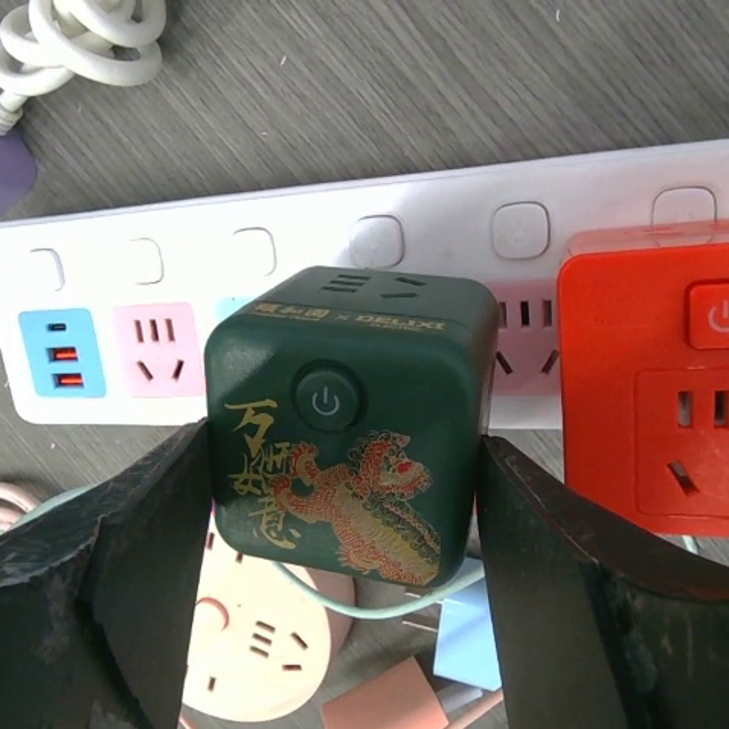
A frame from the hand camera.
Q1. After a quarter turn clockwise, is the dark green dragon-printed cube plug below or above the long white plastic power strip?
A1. Below.

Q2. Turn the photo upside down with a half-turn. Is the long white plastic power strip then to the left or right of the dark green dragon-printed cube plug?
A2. Right.

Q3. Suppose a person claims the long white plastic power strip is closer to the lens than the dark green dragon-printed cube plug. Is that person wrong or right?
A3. Wrong.

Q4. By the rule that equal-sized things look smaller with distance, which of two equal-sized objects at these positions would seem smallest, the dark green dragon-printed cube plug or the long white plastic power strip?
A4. The long white plastic power strip.

